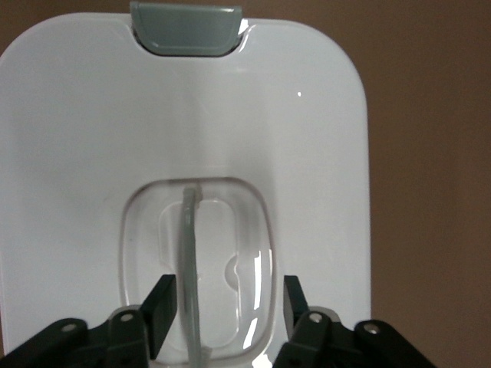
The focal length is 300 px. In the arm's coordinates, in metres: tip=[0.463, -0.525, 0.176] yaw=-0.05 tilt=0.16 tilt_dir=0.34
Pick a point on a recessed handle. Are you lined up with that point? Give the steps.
Recessed handle: at (190, 261)
Where the gripper would land: (225, 283)
Gap right in the image ≈ -0.021 m
Gap up in the image ≈ 0.016 m
Image right, in the arm's axes = (cos(yaw), sin(yaw)) = (cos(-0.05), sin(-0.05)) = (0.999, -0.050)
Image up, in the arm's axes = (-sin(yaw), cos(yaw)) = (0.050, 0.999)
Move = gap right * image right + gap up * image up = -0.021 * (0.999, -0.050) + 0.016 * (0.050, 0.999) = (-0.020, 0.017) m
Target = tip + move = (0.463, -0.525) + (-0.020, 0.017) = (0.443, -0.508) m
Length of the move = sqrt((-0.020)^2 + 0.017^2) = 0.026 m
Lined up (within 0.02 m)? 0.026 >= 0.02, so no
